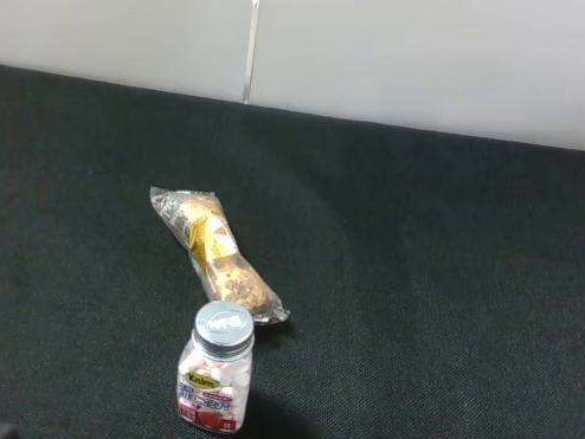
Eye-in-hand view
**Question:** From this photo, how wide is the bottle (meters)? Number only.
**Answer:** 0.040

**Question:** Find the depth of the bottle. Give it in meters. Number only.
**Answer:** 0.376

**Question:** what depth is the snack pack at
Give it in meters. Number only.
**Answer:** 0.496

